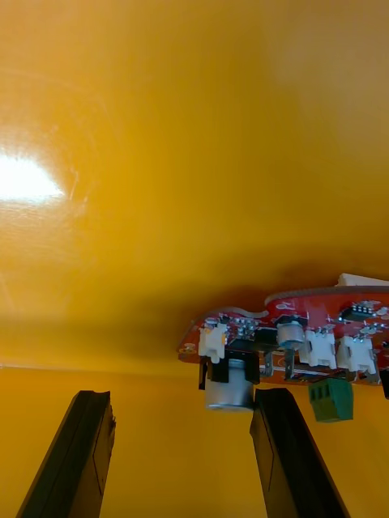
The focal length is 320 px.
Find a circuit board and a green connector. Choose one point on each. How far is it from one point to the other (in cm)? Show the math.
Circuit board: at (358, 313), depth ≈ 7.4 cm
Green connector: at (328, 400), depth ≈ 12.0 cm
Difference in the image plane ≈ 4.5 cm
Depth difference = 12.0 − 7.4 = 4.6 cm
Total distance = √(difference in the image plane² + depth difference²) = √(4.5² + 4.6²) = 6.4 cm
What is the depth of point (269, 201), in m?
0.068
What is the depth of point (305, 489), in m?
0.067
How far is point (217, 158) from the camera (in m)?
0.060
